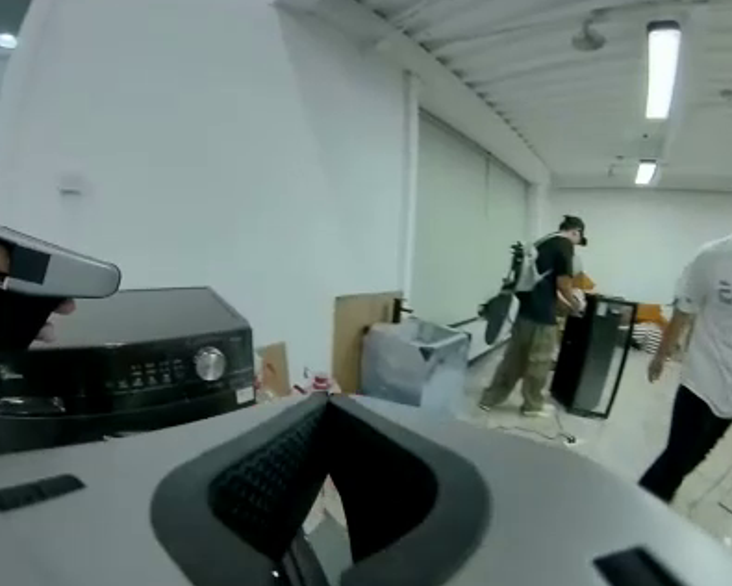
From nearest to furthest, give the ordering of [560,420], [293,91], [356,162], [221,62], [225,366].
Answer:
1. [225,366]
2. [221,62]
3. [293,91]
4. [356,162]
5. [560,420]

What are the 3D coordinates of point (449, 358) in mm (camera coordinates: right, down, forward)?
(487, 385, 1626)

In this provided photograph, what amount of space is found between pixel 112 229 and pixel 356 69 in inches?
66.23

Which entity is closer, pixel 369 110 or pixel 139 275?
pixel 139 275

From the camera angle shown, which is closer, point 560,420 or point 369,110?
point 369,110

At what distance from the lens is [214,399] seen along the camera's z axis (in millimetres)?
526

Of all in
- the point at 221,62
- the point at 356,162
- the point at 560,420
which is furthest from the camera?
the point at 560,420

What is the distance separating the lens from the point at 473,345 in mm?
3289

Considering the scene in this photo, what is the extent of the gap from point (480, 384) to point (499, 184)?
2617mm

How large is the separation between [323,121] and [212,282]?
107.6cm

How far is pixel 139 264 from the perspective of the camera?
935 millimetres

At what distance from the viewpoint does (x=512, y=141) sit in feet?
10.643

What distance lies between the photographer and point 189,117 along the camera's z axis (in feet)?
3.075

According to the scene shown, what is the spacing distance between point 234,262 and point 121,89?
919 mm

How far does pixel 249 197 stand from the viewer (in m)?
1.213

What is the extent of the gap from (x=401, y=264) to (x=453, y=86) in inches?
67.78

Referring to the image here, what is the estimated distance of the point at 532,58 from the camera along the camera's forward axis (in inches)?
65.23

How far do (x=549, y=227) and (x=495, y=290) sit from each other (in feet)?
6.642

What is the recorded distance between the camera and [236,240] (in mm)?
1211

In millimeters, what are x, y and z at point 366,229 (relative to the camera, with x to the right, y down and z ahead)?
(4, -409, 1773)

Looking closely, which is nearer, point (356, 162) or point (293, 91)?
point (293, 91)

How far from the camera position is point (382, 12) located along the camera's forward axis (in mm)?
1363

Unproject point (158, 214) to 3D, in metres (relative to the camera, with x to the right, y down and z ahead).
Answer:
(-0.854, -0.313, 0.948)
